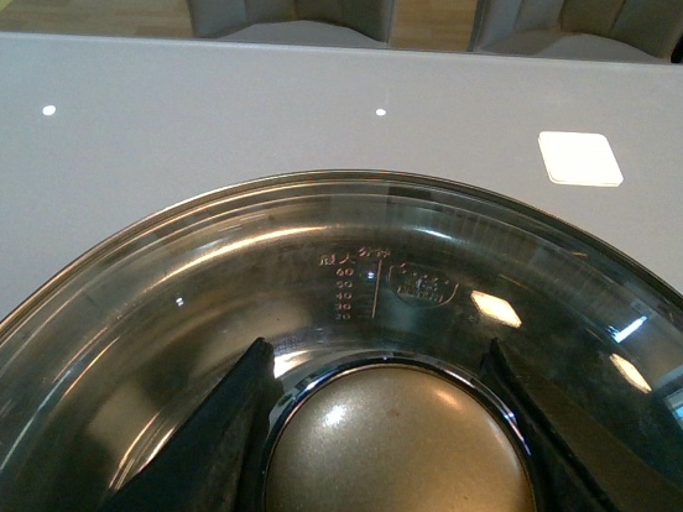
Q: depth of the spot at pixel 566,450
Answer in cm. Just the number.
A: 6.9
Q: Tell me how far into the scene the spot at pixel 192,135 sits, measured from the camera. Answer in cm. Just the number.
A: 44.0
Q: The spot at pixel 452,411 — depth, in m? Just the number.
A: 0.079
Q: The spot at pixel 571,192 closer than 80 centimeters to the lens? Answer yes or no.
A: yes
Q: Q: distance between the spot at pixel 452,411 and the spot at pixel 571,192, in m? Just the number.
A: 0.379
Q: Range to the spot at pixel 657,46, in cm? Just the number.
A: 108.7
